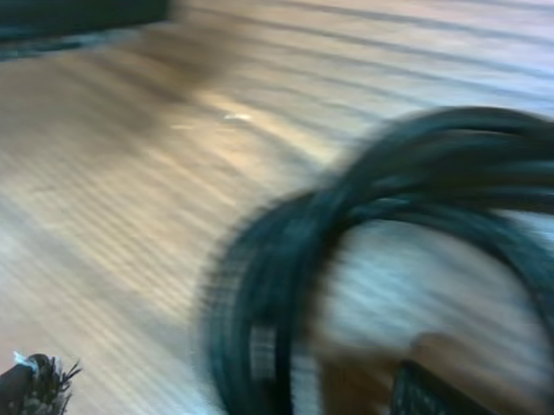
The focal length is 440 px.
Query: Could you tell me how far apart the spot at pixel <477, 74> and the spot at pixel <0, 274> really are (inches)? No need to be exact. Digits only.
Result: 7
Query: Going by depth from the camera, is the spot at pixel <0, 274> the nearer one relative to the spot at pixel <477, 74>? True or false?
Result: false
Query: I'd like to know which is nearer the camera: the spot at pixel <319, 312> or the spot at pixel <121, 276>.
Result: spot at pixel <319, 312>
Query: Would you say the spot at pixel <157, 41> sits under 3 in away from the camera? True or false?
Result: false
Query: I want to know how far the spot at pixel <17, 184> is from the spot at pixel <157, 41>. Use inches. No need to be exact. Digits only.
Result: 3
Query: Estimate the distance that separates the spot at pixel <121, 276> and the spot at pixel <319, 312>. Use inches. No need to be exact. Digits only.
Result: 3
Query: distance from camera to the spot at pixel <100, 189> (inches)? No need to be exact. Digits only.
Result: 6
